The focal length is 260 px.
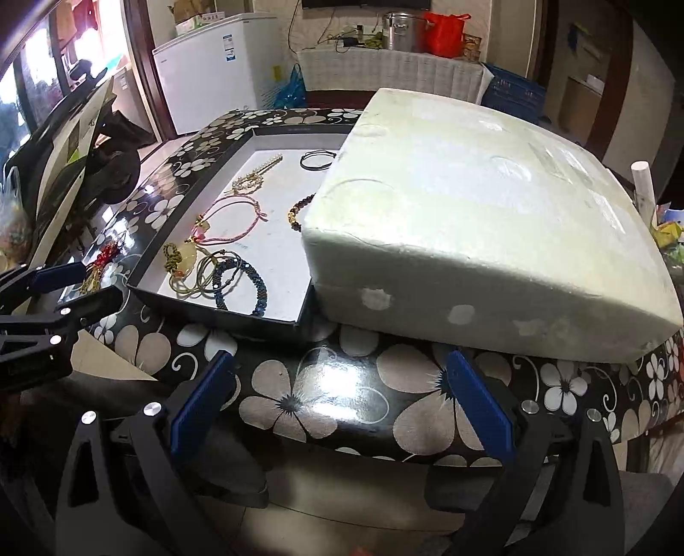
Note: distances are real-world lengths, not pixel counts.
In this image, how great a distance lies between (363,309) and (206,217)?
22.1 centimetres

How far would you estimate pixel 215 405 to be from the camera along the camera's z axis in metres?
0.085

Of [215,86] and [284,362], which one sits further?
[215,86]

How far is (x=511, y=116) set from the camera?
238mm

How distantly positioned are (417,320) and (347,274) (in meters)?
0.057

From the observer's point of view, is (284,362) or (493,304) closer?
(493,304)

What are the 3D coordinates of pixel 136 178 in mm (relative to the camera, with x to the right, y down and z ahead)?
(-1172, -598, 1108)

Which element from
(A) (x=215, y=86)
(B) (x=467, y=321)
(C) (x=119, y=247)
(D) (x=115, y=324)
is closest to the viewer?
(B) (x=467, y=321)

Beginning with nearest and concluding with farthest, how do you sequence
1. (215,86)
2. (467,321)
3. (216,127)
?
(467,321) → (216,127) → (215,86)

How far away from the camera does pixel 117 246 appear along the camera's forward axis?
0.269 m

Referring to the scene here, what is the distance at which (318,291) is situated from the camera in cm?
16.2

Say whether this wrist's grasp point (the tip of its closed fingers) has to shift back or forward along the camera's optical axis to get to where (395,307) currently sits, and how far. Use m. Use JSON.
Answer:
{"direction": "forward", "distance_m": 0.023}

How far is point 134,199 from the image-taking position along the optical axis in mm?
332

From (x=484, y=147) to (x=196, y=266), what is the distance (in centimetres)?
28.0

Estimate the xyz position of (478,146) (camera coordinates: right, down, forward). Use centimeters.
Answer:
(11.3, -10.8, 16.9)

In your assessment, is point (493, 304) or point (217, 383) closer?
point (217, 383)

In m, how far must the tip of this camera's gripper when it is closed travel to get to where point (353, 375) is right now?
0.054

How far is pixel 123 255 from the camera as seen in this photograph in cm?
25.7

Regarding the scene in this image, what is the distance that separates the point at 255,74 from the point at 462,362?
6.098 feet

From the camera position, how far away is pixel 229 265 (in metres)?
0.229

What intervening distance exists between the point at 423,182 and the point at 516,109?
1.847 m

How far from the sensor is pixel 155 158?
149.9 cm

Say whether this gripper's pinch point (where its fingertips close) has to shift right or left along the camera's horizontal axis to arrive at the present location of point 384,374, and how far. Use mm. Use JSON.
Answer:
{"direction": "right", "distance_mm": 32}

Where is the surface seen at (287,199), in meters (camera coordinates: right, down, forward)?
(-0.056, -0.092, 0.281)

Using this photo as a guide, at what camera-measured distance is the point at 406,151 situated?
16.0 cm

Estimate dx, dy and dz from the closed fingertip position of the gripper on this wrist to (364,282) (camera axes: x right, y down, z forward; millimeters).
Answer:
(13, -36, 11)

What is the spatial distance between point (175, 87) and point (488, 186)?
2.154 m
